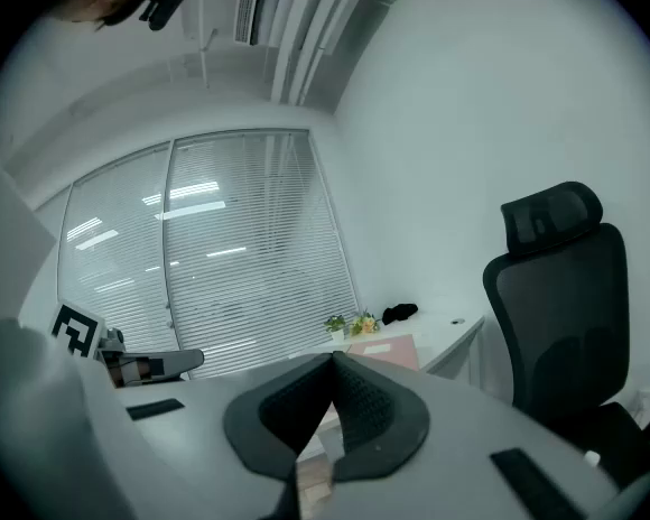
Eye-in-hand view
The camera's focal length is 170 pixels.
Input: Is pixel column 234, row 309 further back in the scene than pixel column 473, row 159?
Output: Yes
Input: Give me the depth of pixel column 219, row 197. [cm]
Output: Close to 95.8cm.
Input: Measure pixel column 374, row 265 to pixel column 294, row 307, straight line. [cm]
Output: Roughly 60.9cm.
Input: For this image, determine the depth of pixel column 261, row 140. [cm]
Output: It's roughly 114.8cm from the lens.
Input: What's the camera depth reading for pixel column 205, row 237 in cm?
Output: Approximately 88.7cm.
Input: What's the as-the-crow-flies distance from pixel column 473, row 159 to pixel column 205, row 237 in cm?
Output: I get 139.1cm.
Input: Figure out whether pixel column 294, row 307 or pixel column 374, row 265 is nearer the camera.
Output: Pixel column 294, row 307 is closest.
Input: Give an estimate of the distance between pixel column 234, row 309 and pixel column 261, row 140. [cm]
Output: Looks like 124.5cm.
